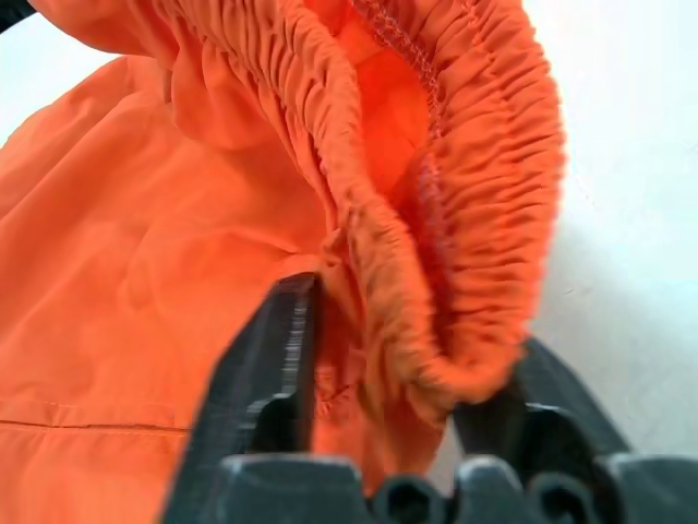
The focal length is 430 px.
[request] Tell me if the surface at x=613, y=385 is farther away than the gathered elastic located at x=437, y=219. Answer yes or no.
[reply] Yes
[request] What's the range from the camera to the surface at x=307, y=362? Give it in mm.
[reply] About 68 mm.
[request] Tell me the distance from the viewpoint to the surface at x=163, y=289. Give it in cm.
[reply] Roughly 16.0 cm.
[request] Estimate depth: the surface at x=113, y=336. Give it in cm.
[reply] Approximately 16.3 cm.
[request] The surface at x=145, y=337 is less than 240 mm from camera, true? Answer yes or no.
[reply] Yes
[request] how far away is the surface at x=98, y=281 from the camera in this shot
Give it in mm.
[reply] The camera is 177 mm from the surface at x=98, y=281.
